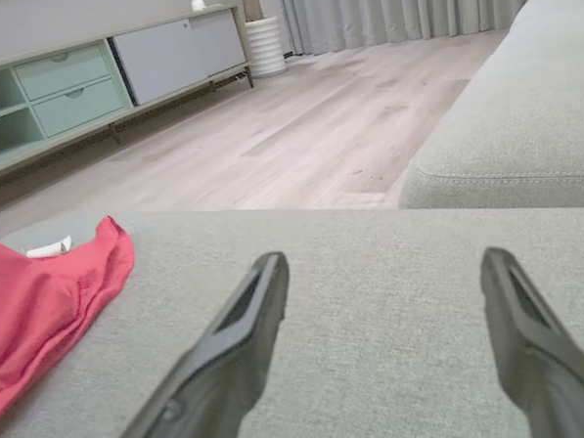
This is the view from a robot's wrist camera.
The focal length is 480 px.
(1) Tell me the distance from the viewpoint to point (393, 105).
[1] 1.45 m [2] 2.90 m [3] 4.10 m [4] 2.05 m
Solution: [4]
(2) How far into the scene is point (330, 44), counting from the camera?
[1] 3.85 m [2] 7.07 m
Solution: [1]
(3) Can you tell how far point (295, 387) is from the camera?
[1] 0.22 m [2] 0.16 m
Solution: [1]
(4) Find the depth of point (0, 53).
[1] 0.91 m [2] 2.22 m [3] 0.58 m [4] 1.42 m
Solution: [2]
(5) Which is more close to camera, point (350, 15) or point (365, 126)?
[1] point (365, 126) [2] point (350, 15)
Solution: [1]
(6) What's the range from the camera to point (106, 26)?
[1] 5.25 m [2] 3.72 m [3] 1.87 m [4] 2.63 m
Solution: [4]
